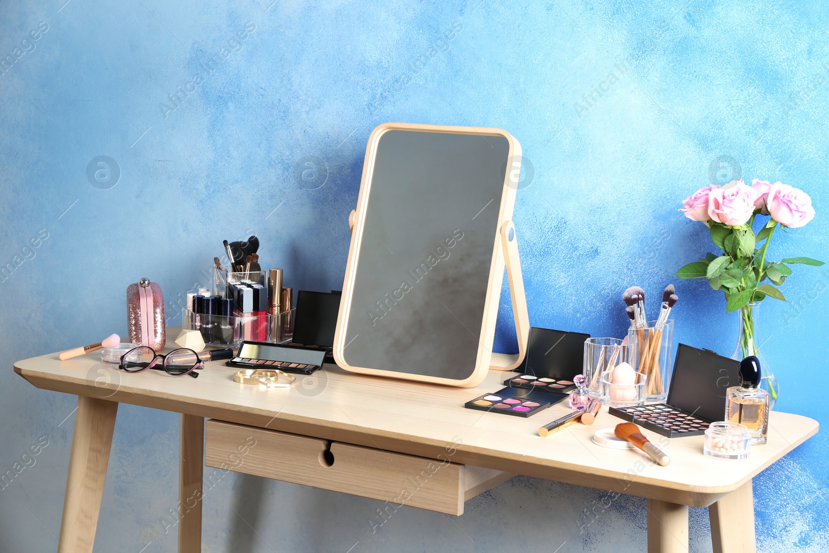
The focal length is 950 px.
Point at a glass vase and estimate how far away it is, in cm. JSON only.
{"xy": [754, 350], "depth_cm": 149.2}
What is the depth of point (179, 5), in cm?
207.9
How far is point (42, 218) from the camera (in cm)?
231.6
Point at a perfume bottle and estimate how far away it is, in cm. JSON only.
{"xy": [748, 401], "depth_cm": 131.5}
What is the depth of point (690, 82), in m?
1.581
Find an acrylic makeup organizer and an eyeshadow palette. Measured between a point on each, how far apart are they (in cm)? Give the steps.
Acrylic makeup organizer: at (237, 321), depth ≈ 178.7 cm
Eyeshadow palette: at (689, 395), depth ≈ 143.6 cm
Offset in the image plane ≈ 75.7 cm
Depth offset = 178.7 − 143.6 = 35.1 cm
Straight-line distance = √(offset in the image plane² + depth offset²) = √(75.7² + 35.1²) = 83.4 cm
